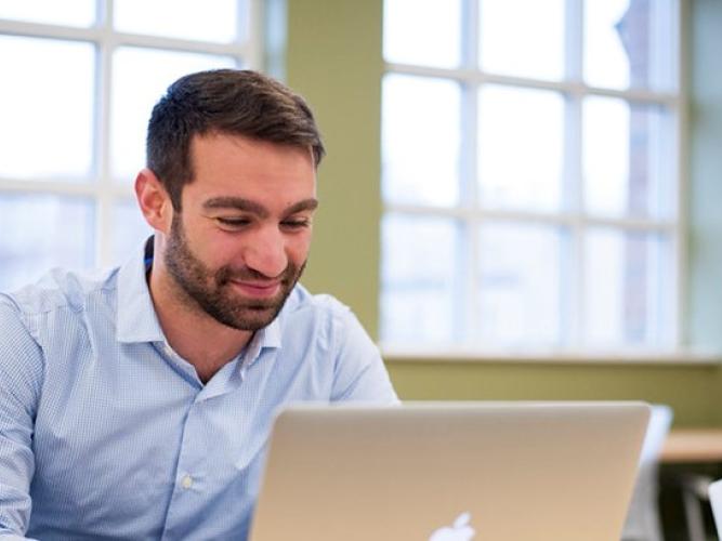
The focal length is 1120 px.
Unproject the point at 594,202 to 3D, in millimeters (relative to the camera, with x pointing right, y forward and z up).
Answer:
(1055, 5067, 305)

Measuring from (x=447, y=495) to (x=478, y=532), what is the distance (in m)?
0.06

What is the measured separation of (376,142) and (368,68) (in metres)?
0.28

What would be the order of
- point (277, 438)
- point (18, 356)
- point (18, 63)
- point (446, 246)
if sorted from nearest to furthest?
1. point (277, 438)
2. point (18, 356)
3. point (18, 63)
4. point (446, 246)

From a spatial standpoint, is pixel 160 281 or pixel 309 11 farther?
pixel 309 11

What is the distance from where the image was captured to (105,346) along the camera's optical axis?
1.60m

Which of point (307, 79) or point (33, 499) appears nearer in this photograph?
point (33, 499)

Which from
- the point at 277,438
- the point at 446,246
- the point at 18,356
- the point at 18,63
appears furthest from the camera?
the point at 446,246

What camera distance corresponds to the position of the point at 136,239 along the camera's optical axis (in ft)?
13.7

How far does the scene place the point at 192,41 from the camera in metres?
4.24

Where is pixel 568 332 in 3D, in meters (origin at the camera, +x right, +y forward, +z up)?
(0.93, 5.00, -0.28)

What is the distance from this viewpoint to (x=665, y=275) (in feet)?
17.2

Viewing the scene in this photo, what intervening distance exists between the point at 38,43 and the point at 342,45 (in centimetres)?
112

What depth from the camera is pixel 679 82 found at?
5.24 meters

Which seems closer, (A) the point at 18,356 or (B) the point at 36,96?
(A) the point at 18,356

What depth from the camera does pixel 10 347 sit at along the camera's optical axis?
1.51 metres

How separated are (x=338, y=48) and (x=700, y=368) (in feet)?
7.25

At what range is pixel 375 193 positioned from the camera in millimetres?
4279

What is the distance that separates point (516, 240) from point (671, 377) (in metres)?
0.92

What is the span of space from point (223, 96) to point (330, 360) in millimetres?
471

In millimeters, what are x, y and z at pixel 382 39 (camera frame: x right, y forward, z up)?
(84, 4334, 894)

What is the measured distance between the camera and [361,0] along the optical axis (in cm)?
429

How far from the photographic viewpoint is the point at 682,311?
5221 millimetres
